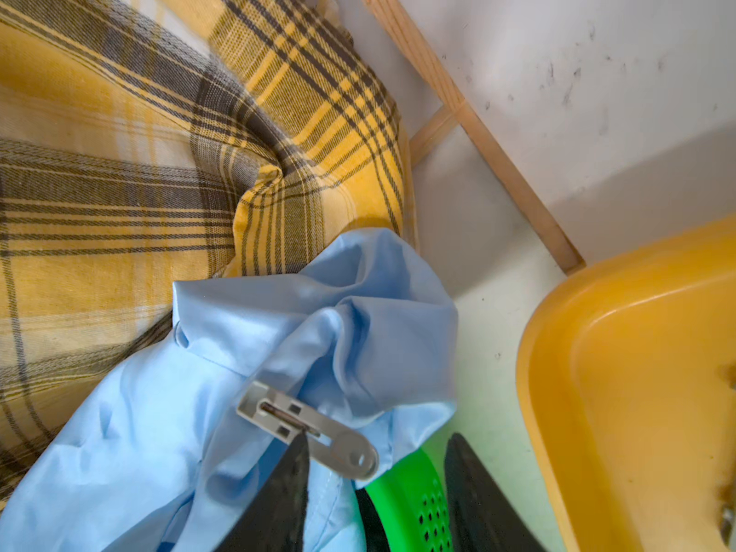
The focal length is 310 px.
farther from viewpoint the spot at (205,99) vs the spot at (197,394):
The spot at (205,99)
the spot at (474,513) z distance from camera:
6.4 cm
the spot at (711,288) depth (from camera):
14.3 cm
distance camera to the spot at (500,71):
21.9 cm
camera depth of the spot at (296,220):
22.5 cm
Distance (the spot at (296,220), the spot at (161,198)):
9.5 cm
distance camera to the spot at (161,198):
22.2 cm
